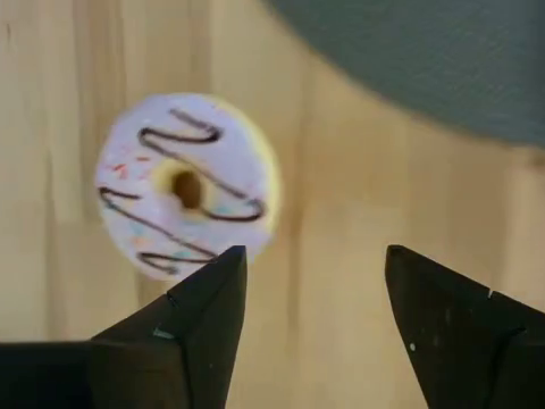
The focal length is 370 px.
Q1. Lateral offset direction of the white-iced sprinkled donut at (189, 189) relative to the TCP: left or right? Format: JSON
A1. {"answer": "left"}

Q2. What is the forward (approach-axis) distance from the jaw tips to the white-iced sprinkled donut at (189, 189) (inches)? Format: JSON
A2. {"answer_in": 3.0}

